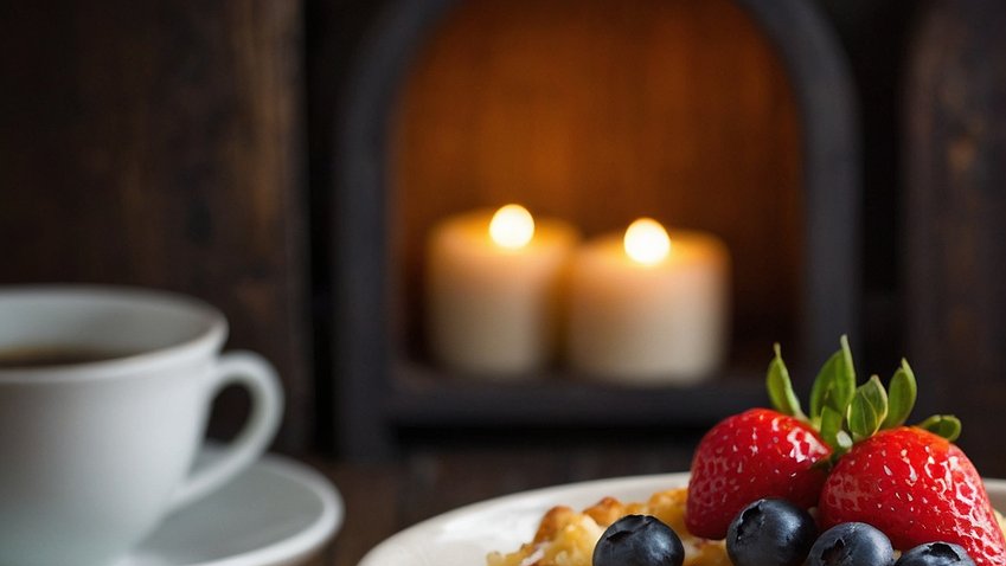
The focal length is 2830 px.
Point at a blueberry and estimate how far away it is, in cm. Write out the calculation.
Pixel: (638, 550)
Edges: (593, 557), (681, 542)
Apparent size = √((681 - 593)² + (557 - 542)²) = 89 px
Actual size ≈ 1.7 cm
Distance = focal length · actual size / apparent size = 2830 · 1.7 / 89 = 54.1 cm
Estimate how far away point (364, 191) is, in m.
0.849
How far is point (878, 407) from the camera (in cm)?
56.0
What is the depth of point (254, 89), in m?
0.852
